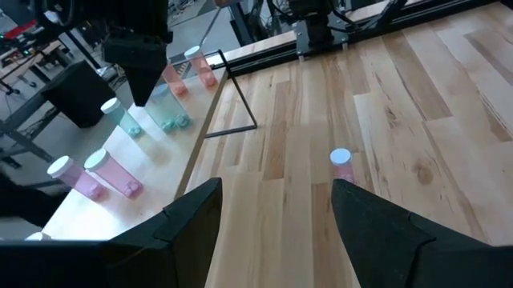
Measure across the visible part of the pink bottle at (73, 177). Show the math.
True span ≈ 6.6 cm
Opposite edges: (55, 162), (99, 198)
Span in pixels = √((99 − 55)² + (198 − 162)²) = 57 px
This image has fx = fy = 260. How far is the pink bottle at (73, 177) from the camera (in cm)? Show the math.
Depth = focal length × true span ÷ span in pixels = 260 × 6.6 ÷ 57 = 30.1 cm
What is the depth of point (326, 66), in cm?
61.5
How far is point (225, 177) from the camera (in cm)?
48.7
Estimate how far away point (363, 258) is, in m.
0.082
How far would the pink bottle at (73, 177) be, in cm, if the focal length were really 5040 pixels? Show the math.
Depth = focal length × true span ÷ span in pixels = 5040 × 6.6 ÷ 57 = 583.6 cm
